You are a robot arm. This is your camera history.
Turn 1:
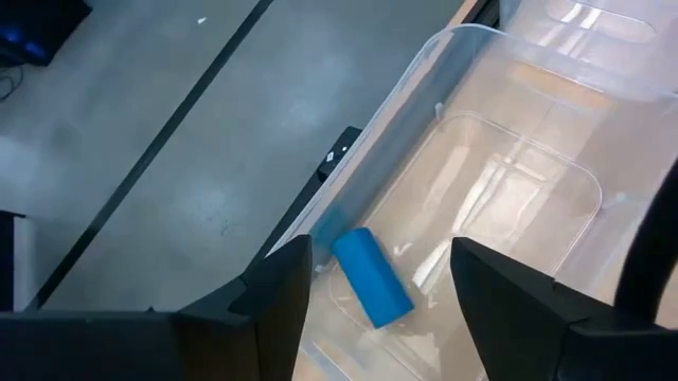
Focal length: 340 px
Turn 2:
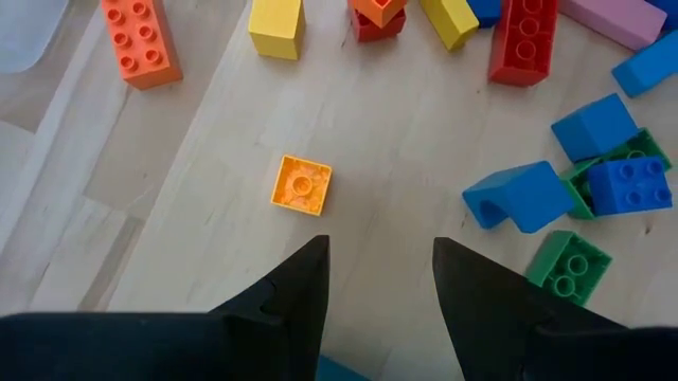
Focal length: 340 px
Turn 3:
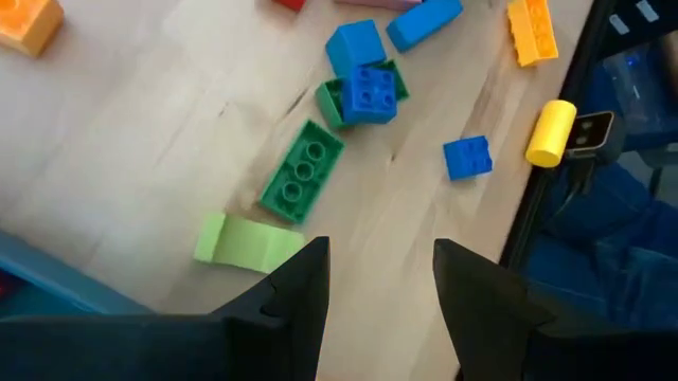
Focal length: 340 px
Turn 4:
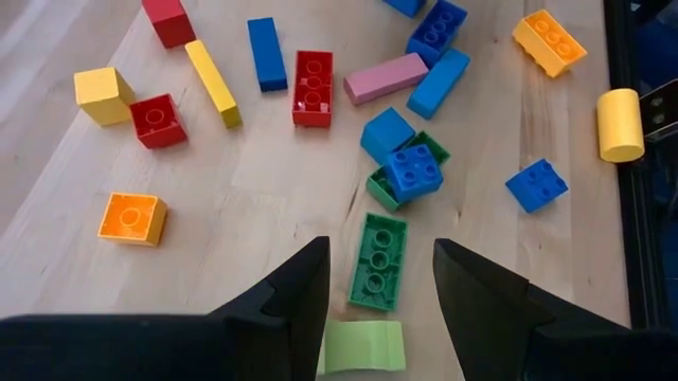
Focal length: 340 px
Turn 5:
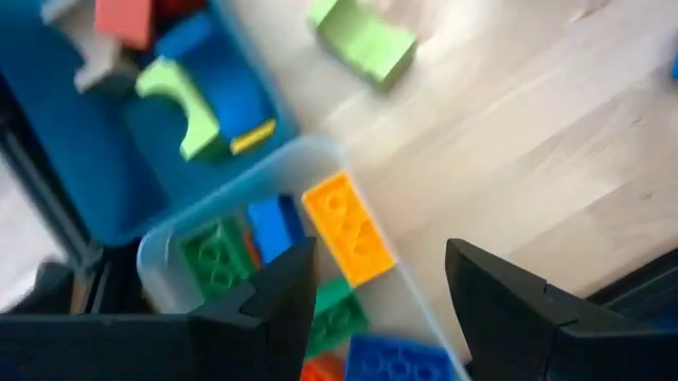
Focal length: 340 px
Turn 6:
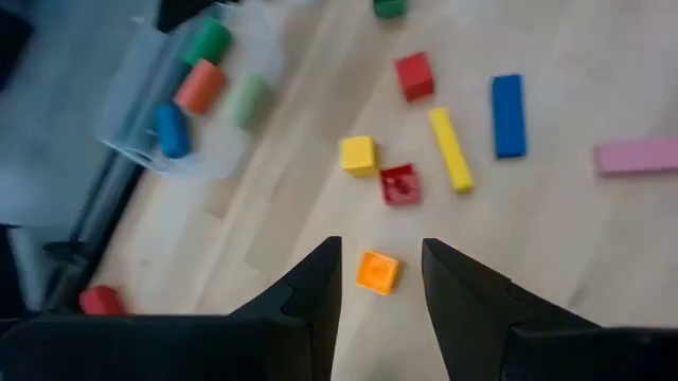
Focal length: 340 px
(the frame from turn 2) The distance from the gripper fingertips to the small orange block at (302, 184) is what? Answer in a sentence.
The Euclidean distance from the gripper fingertips to the small orange block at (302, 184) is 118 millimeters.
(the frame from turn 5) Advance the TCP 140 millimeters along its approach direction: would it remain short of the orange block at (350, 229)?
no
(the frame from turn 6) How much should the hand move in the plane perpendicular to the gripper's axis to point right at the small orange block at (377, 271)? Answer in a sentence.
Aligning the claw with the small orange block at (377, 271) in the tool frame takes 20 millimeters to the right and 111 millimeters down.
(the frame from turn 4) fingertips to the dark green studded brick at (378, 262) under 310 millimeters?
yes
